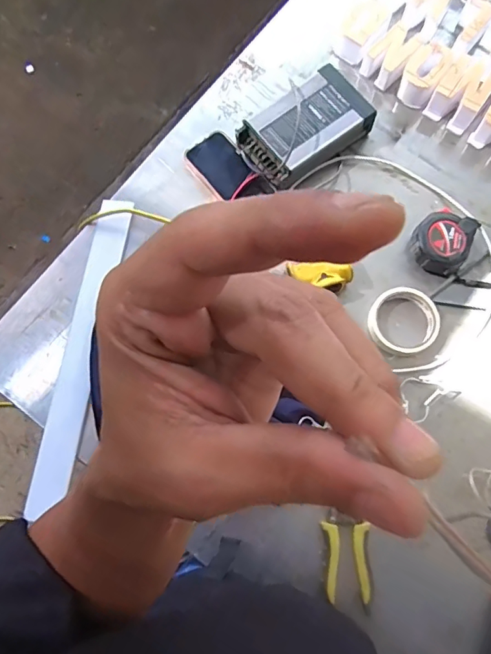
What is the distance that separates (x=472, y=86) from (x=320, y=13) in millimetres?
298

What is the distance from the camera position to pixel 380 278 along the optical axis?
0.683 m

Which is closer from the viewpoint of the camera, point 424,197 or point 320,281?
point 320,281

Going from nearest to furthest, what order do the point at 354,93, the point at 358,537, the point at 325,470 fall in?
the point at 325,470
the point at 358,537
the point at 354,93

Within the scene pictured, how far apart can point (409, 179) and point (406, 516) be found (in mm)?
727

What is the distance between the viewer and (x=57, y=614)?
25.6cm

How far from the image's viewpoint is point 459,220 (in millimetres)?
675

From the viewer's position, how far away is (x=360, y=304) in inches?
26.68

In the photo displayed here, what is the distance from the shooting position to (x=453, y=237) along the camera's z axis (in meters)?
0.668

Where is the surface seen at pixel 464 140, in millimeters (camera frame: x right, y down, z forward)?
(345, -295, 757)

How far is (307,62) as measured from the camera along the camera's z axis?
31.83 inches

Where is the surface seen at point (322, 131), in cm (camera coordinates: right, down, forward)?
(11.3, -28.6, 70.3)

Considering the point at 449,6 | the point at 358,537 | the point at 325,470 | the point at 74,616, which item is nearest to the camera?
the point at 325,470

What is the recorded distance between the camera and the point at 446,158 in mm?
764

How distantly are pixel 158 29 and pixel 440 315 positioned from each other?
1.835m

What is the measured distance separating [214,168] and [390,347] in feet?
1.214

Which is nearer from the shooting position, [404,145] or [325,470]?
[325,470]

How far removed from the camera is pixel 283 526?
60.5 cm

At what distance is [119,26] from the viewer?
1946 millimetres

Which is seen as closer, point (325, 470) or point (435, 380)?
point (325, 470)

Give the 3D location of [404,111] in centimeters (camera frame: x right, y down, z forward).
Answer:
(26.4, -36.0, 79.9)

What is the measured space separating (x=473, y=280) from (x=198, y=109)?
49.9 cm

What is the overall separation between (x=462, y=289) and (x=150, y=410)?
2.112 ft
